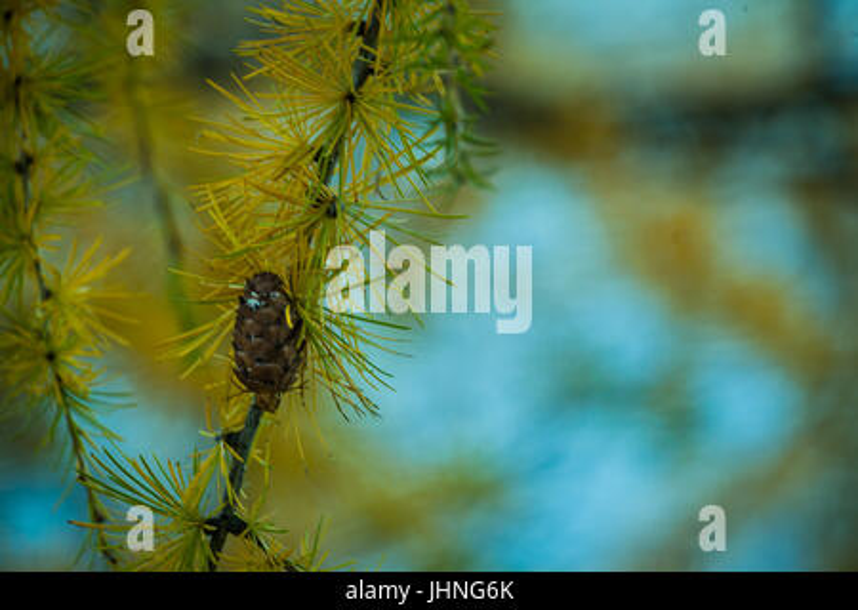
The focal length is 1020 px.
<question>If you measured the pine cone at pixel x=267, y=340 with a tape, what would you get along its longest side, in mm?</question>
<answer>32 mm.</answer>
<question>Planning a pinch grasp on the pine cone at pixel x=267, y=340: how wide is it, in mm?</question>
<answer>15 mm.</answer>
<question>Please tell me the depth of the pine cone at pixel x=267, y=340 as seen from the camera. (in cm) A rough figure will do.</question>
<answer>23 cm.</answer>
